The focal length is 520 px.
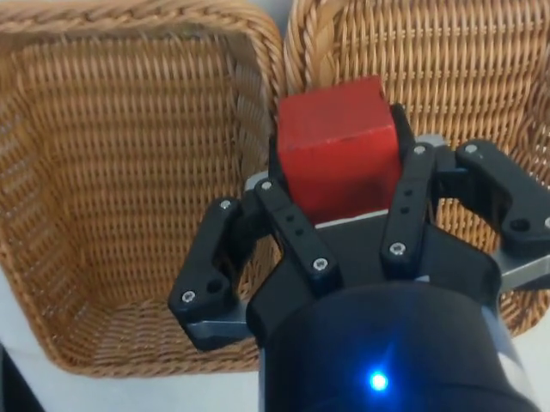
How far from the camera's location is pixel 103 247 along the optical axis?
1.367ft

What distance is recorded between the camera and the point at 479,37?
0.318 m

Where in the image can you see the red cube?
(335, 142)

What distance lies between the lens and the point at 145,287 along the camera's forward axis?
0.445m

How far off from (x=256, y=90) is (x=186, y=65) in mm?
54

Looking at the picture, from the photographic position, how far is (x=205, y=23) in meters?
0.258

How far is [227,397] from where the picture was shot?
1.858 feet

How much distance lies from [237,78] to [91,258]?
0.652ft

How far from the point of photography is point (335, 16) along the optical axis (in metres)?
0.309

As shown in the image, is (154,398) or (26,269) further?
(154,398)

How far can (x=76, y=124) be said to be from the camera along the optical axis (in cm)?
35.0

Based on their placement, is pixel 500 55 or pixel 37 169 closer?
pixel 500 55

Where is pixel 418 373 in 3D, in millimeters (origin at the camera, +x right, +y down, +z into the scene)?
(28, 31, 102)

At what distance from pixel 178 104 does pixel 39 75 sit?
0.283ft

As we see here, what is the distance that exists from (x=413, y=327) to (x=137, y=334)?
0.372 metres

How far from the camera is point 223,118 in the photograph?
34.9 cm

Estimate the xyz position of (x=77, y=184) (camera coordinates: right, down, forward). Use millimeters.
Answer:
(-144, -22, 380)

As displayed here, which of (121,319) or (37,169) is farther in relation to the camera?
(121,319)
